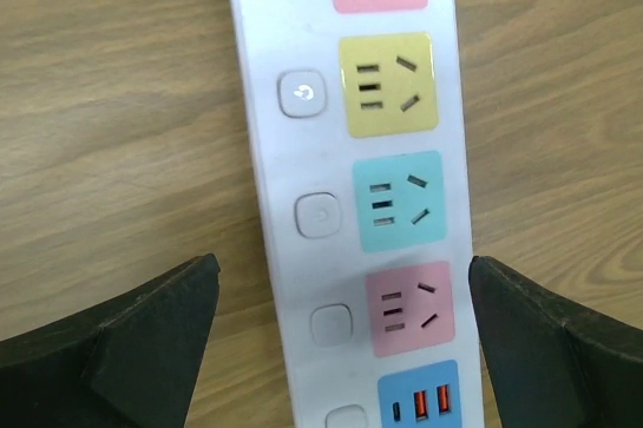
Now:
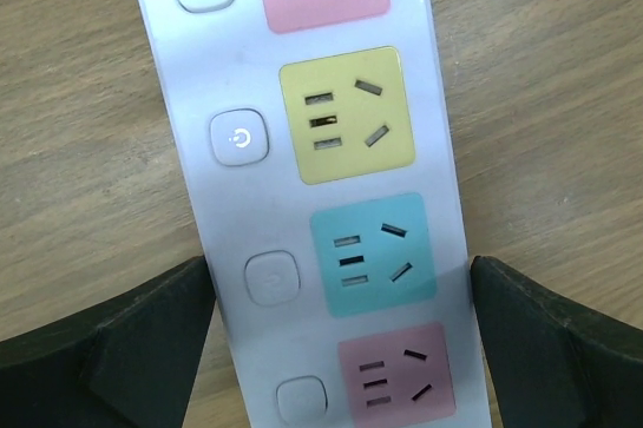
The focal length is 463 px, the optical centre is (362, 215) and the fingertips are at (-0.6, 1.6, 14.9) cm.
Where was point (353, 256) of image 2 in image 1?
[383, 201]
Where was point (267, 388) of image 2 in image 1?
[304, 313]
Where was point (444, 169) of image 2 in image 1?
[457, 134]
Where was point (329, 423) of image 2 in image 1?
[353, 346]
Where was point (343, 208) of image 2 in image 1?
[379, 159]
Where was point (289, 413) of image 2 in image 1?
[321, 336]
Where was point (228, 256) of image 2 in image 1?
[282, 193]
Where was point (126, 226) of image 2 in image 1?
[170, 173]
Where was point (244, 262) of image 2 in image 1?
[295, 200]
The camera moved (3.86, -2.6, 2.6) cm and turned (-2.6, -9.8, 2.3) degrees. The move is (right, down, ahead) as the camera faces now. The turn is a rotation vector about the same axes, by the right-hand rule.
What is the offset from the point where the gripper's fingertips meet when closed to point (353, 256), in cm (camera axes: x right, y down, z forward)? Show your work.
Same point in image 1: (383, 201)
Lens distortion: small
Without the rotation = (383, 201) rotated by (2.6, 9.8, -2.3) degrees = (463, 177)
Shift in x = 463 - 353 = 110 px
Pixels from centre = 463 - 362 = 101 px
Depth = (focal length · move right - pixels from centre · move ahead) / shift = (463 · 3.86 - 101 · 2.6) / 110 = (1787.18 - 262.6) / 110 = 1524.58 / 110 = 13.9 cm
Right of the camera = (x - centre x) · depth / focal length = (353 - 362) · 13.9 / 463 = -0.3 cm
Down from the camera = (y - centre y) · depth / focal length = (256 - 215) · 13.9 / 463 = 1.2 cm
Offset = (right, down, depth) - fingertips = (-0.3, 1.2, 13.9) - (-0.6, 1.6, 14.9) = (0.3, -0.4, -1.0) cm
Would closing now pinch that exact spot? maybe
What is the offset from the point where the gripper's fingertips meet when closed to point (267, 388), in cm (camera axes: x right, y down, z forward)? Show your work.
Same point in image 1: (304, 313)
Lens distortion: small
Without the rotation = (304, 313) rotated by (2.6, 9.8, -2.3) degrees = (387, 291)
Shift in x = 387 - 267 = 120 px
Pixels from centre = 387 - 362 = 25 px
Depth = (focal length · move right - pixels from centre · move ahead) / shift = (463 · 3.86 - 25 · 2.6) / 120 = (1787.18 - 65) / 120 = 1722.18 / 120 = 14.4 cm
Right of the camera = (x - centre x) · depth / focal length = (267 - 362) · 14.4 / 463 = -3.0 cm
Down from the camera = (y - centre y) · depth / focal length = (388 - 215) · 14.4 / 463 = 5.4 cm
Offset = (right, down, depth) - fingertips = (-3.0, 5.4, 14.4) - (-0.6, 1.6, 14.9) = (-2.4, 3.8, -0.5) cm
Would closing now pinch that exact spot? no
